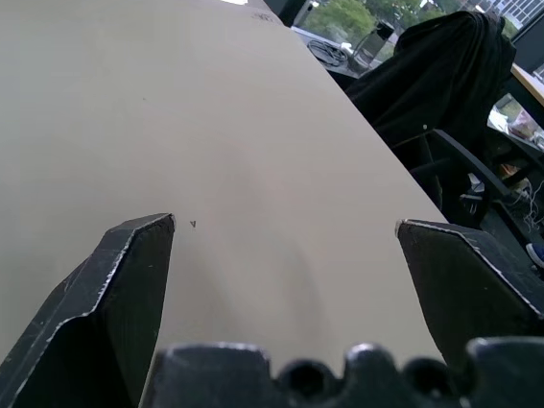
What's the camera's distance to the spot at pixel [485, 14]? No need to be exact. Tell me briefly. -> 86 cm or so.
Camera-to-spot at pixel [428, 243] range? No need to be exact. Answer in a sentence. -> It's about 9 cm away.
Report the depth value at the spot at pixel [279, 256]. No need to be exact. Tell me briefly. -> Estimated at 17 cm.
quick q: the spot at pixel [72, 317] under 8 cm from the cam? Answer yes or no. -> yes
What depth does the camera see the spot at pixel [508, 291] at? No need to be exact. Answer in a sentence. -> It's 6 cm away.
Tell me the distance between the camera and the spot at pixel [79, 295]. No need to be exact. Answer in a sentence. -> It's 6 cm away.
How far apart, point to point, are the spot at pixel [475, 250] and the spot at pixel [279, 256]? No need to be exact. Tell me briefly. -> Somewhere around 11 cm.
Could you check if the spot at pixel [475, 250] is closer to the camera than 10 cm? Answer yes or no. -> yes
